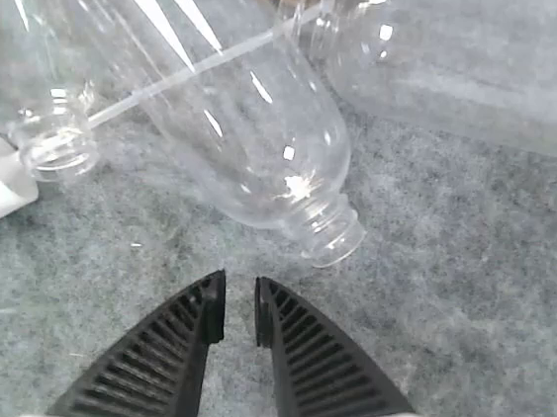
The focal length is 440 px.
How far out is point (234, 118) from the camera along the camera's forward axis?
15.2 cm

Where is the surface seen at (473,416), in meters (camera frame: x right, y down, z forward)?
(0.060, 0.064, 0.137)

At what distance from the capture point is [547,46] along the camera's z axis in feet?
0.512

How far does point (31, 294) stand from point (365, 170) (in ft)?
0.381

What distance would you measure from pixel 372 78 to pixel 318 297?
7.7 cm

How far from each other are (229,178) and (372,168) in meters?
0.048

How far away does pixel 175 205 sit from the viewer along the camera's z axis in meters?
0.148

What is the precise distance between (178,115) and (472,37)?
4.12 inches

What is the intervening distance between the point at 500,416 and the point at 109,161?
0.488ft

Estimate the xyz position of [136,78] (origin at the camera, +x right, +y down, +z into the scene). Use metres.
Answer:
(-0.049, -0.044, 0.153)

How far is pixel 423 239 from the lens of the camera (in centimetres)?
14.6

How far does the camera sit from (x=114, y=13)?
156 millimetres

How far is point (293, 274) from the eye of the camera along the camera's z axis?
0.473ft

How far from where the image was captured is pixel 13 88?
151 mm

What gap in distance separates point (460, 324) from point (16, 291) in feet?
0.467

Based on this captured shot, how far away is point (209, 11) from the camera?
0.158m

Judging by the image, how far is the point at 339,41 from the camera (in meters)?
0.157

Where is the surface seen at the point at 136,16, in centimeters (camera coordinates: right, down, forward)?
(-4.9, -6.7, 15.6)
